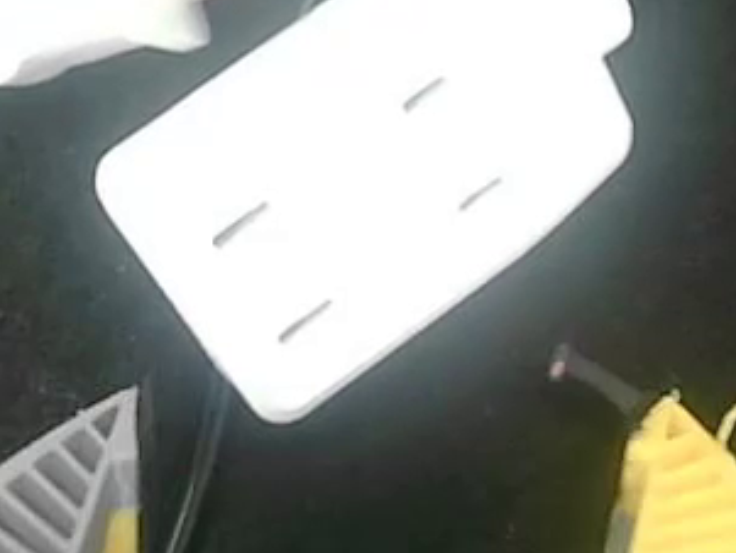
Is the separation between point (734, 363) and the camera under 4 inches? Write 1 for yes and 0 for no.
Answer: 0
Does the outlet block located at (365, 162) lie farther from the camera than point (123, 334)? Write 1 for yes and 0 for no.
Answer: 0
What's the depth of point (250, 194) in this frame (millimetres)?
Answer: 103 millimetres
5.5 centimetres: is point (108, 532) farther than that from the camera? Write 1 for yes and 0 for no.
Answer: 1
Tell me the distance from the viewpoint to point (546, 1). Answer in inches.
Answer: 4.3 inches
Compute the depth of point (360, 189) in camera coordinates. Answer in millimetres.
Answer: 106 millimetres
